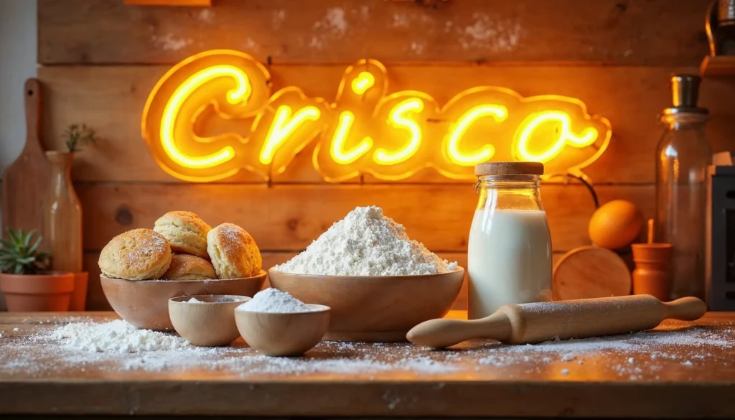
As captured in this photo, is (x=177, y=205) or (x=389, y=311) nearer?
(x=389, y=311)

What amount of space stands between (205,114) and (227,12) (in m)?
0.29

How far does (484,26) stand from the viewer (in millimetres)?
1994

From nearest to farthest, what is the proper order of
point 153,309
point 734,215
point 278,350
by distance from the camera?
point 278,350, point 153,309, point 734,215

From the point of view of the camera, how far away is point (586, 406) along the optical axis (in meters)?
0.91

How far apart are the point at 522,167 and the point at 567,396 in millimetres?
455

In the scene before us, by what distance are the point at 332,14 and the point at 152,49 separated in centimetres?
51

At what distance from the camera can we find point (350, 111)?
76.9 inches

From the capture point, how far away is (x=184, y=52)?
2018 mm

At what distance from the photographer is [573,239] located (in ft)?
6.55

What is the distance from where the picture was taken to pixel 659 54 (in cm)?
198

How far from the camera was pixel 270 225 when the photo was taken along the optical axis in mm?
2021

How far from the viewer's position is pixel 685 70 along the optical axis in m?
1.98

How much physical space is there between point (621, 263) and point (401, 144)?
651mm

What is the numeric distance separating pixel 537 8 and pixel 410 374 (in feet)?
4.44

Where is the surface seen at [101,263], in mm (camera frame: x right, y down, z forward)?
(-466, 94, 1272)

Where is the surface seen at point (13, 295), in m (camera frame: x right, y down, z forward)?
(-0.91, 0.22, 1.87)

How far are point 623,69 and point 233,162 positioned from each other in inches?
43.1

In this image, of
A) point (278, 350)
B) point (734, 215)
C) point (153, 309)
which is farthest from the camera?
point (734, 215)

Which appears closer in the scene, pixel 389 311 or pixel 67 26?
pixel 389 311

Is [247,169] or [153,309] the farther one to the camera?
[247,169]

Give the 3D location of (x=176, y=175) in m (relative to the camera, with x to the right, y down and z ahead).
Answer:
(-0.52, -0.09, 1.96)

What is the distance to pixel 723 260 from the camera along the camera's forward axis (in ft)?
5.70
